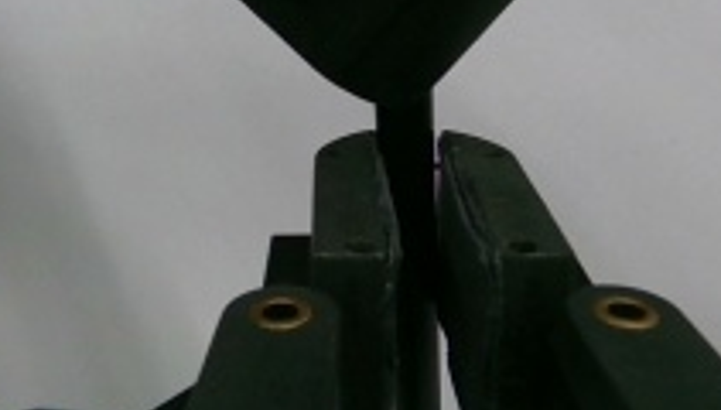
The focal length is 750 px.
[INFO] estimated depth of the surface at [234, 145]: 0.250 metres
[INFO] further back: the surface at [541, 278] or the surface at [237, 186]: the surface at [237, 186]
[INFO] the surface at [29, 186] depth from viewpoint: 0.229 metres
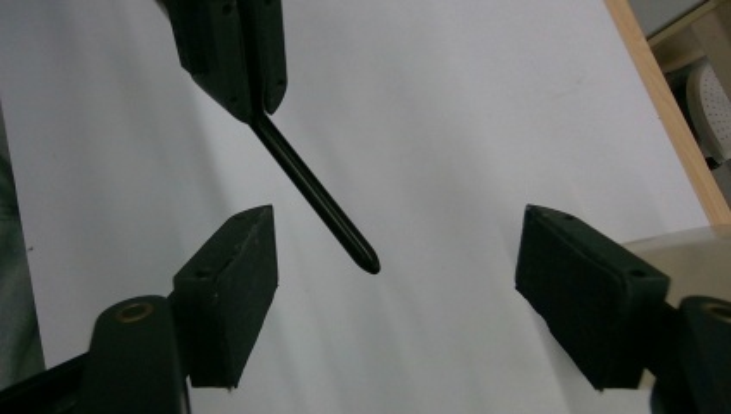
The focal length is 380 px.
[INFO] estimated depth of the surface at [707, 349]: 0.055 metres
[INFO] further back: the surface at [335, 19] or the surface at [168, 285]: the surface at [335, 19]
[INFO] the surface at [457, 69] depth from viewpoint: 0.282 metres
